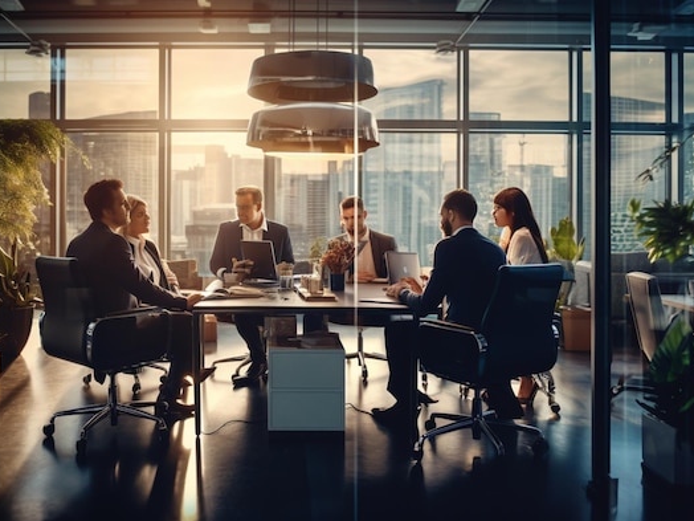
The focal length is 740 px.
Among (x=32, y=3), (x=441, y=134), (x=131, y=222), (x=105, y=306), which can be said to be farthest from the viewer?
(x=441, y=134)

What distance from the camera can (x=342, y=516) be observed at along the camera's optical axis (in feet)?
9.69

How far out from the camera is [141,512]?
295cm

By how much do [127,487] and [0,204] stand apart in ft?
10.2

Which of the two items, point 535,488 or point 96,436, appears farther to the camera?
point 96,436

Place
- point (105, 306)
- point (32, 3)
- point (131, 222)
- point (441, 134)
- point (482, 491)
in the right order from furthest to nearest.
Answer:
point (441, 134)
point (32, 3)
point (131, 222)
point (105, 306)
point (482, 491)

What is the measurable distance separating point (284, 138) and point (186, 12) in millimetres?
4480

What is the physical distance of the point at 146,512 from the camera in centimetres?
294

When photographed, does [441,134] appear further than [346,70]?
Yes

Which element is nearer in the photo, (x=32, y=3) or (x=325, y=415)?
(x=325, y=415)

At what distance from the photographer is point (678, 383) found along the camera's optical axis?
3284mm

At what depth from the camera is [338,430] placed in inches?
158

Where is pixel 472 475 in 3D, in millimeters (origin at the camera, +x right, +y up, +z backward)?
(593, -1018, -3508)

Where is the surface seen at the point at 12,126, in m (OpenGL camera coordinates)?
(-2.75, 1.10, -5.95)

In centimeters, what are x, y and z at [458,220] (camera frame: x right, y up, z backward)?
(60, 21, -399)

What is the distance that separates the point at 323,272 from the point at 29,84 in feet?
20.0

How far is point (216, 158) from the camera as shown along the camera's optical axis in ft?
30.6

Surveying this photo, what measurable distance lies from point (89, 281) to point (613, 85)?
2.73 meters

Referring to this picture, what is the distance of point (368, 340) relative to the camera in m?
7.61

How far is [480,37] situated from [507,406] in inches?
239

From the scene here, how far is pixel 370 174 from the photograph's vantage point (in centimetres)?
956

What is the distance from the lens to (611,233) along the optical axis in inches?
127

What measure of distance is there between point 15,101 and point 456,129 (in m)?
5.56
